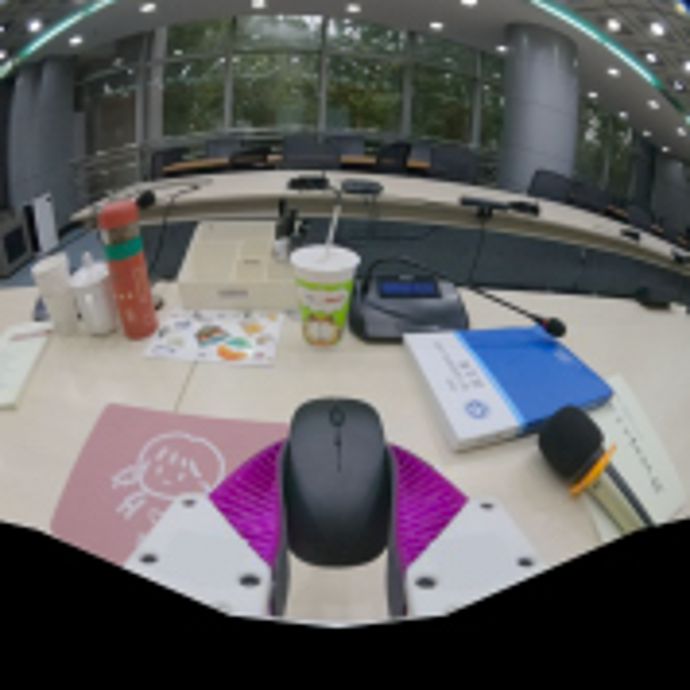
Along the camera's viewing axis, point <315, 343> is 493 mm out.
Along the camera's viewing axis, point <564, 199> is 2704 mm out.
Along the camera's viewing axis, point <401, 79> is 3807 mm out.
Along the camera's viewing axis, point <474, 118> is 4202 mm out.
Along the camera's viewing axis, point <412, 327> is 527 mm out.
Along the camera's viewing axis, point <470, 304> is 652 mm out.
